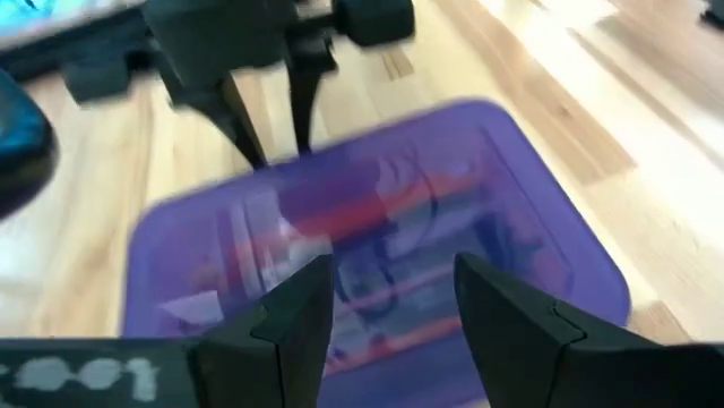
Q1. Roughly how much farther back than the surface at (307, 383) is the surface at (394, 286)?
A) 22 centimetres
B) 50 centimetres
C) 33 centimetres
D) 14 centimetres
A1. D

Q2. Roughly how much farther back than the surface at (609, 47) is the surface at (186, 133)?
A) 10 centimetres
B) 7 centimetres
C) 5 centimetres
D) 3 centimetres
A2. C

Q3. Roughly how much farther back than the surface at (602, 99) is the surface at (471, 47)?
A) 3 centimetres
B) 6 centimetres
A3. B

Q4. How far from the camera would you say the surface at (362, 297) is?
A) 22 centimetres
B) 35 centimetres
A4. A

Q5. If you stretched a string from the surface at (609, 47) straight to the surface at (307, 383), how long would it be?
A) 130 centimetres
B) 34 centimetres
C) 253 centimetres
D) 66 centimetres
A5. B

